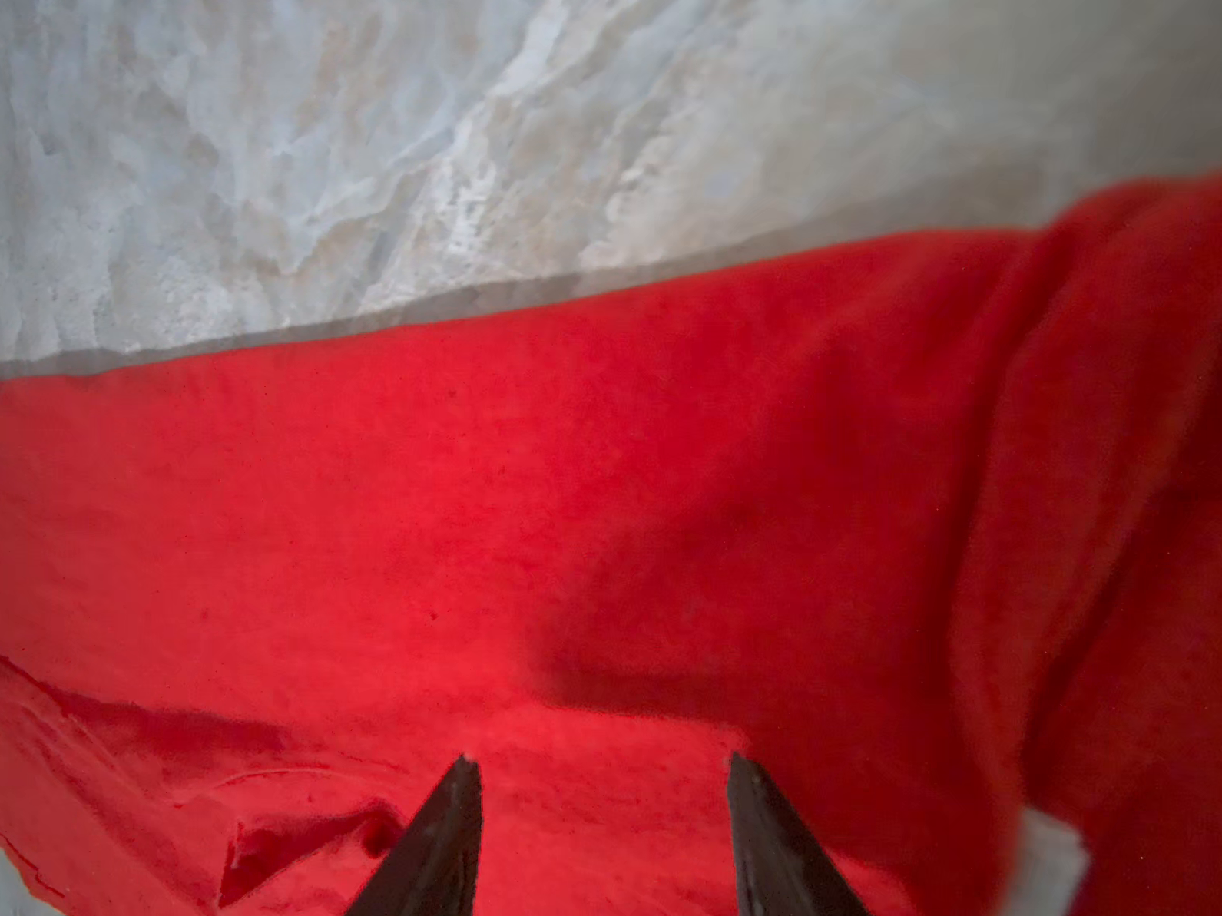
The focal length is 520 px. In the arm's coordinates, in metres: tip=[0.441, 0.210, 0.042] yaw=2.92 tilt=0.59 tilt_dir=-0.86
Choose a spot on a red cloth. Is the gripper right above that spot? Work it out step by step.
Red cloth: pixel (918, 513)
Spot straight below the gripper: (639, 734)
Error right in the picture ≈ 0.048 m
Error up in the picture ≈ 0.048 m
Picture right, in the arm's axes = (cos(yaw), sin(yaw)) = (cos(2.92), sin(2.92)) = (-0.976, 0.220)
Picture up, in the arm's axes = (-sin(yaw), cos(yaw)) = (-0.220, -0.976)
Move = error right * picture right + error up * picture up = 0.048 * (-0.976, 0.220) + 0.048 * (-0.220, -0.976) = (-0.057, -0.036) m
New position = tip + move = (0.441, 0.210) + (-0.057, -0.036) = (0.384, 0.174) m
Distance to move = sqrt((-0.057)^2 + (-0.036)^2) = 0.067 m
Lined up (within 0.02 m)? 0.067 >= 0.02, so no
